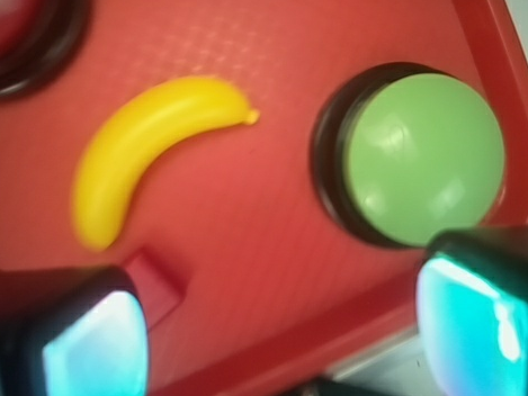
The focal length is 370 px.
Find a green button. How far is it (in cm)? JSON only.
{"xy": [423, 156], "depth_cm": 14.7}
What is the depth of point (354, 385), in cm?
17.1
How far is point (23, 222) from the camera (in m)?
0.152
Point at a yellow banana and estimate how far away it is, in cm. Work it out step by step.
Location: (181, 108)
Opposite edges: (73, 212), (226, 82)
Size in pixels = sqrt((226 - 73)^2 + (212 - 82)^2) = 201 px
Real size: about 8.0 cm
Distance from the camera = focal length * real size / size in pixels = 370 * 8.0 / 201 = 14.7 cm
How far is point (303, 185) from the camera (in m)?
0.174
